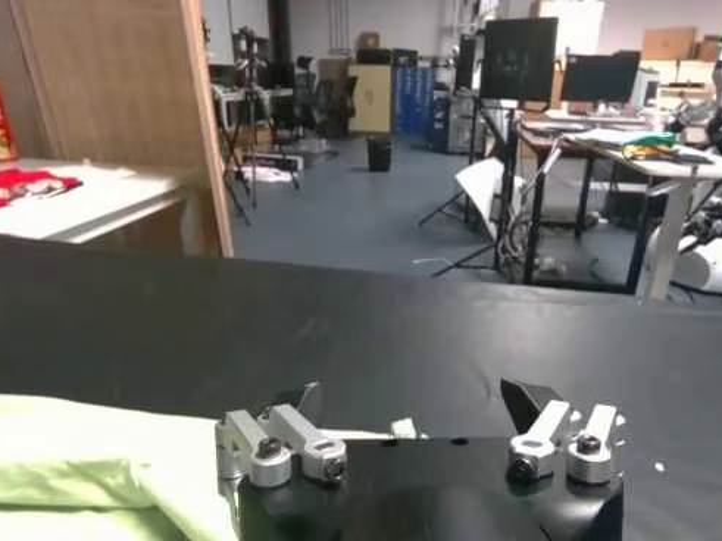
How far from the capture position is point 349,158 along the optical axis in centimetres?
590.2

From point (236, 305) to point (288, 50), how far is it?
7.429 metres

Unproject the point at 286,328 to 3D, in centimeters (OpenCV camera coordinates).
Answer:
(-7.8, 6.1, 51.0)

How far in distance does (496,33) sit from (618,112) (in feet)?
7.647

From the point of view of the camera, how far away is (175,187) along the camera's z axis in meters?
1.204

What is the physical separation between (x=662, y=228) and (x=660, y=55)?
5856mm

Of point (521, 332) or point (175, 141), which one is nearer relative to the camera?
point (521, 332)

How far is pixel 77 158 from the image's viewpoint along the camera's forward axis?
5.114 ft

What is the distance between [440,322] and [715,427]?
0.258 metres

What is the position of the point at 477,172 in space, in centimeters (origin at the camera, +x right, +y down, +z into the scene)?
(79.3, -66.3, 326.2)

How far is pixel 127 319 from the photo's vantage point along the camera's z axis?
0.533 meters

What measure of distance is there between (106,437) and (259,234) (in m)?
3.042

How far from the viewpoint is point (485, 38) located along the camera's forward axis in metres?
2.078

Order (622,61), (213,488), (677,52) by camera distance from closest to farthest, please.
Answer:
(213,488) → (622,61) → (677,52)

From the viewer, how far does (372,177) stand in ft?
16.390

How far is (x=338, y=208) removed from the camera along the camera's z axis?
394.6cm

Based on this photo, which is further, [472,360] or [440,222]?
[440,222]

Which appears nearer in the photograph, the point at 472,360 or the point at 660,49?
the point at 472,360

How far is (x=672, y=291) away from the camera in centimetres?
242.5

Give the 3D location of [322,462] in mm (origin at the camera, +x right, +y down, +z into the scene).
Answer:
(-12, 58, 147)

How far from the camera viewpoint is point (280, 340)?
489mm

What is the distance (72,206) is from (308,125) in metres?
5.636

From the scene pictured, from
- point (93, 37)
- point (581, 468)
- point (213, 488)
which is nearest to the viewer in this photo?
point (581, 468)
